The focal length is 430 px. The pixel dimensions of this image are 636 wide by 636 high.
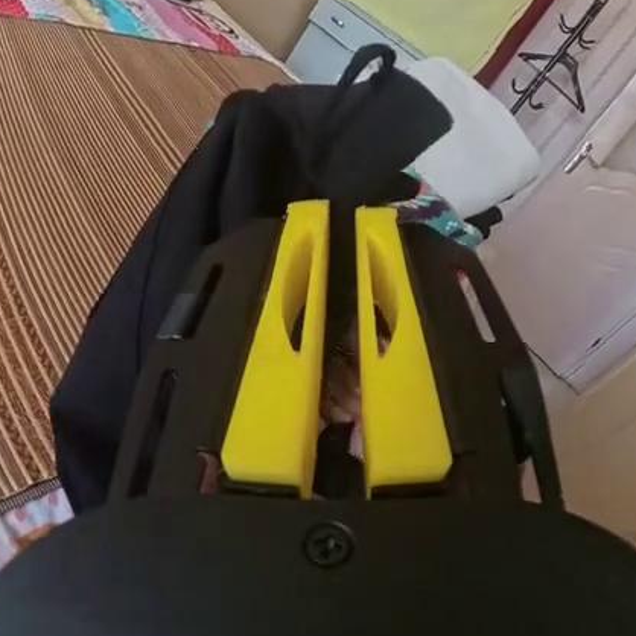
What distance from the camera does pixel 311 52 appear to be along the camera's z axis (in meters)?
2.114

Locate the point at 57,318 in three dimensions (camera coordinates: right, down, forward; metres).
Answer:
(-0.263, 0.013, 0.397)

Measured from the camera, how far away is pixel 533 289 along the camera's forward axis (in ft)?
7.983

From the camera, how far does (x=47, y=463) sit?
317 millimetres

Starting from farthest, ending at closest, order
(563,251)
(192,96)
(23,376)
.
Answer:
(563,251), (192,96), (23,376)

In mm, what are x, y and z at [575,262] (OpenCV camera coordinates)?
(1512, -264, 2238)

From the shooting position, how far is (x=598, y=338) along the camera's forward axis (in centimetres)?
229.8

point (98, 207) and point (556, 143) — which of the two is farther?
point (556, 143)

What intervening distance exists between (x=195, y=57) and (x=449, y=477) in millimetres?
1188

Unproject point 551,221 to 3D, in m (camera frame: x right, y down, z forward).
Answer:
(1.365, -0.513, 2.233)

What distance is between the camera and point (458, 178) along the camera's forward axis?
0.747 meters

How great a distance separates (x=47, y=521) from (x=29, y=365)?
0.141m

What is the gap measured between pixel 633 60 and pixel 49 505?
2.838 m

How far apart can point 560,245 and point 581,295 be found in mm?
339

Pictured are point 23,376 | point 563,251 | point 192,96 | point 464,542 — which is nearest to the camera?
point 464,542

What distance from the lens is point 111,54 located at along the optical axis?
74.4 cm

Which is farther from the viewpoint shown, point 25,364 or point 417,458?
point 25,364

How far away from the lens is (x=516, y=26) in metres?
1.716

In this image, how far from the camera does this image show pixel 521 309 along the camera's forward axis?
2496mm

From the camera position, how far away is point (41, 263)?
417mm

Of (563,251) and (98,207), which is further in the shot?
(563,251)

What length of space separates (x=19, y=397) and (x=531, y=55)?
2563mm

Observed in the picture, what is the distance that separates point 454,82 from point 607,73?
71.28 inches
